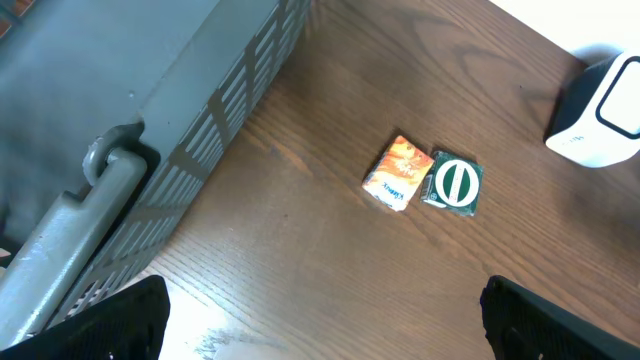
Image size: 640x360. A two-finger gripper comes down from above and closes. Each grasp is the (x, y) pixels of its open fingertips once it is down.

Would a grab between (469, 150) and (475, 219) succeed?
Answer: No

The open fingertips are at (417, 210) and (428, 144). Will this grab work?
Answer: Yes

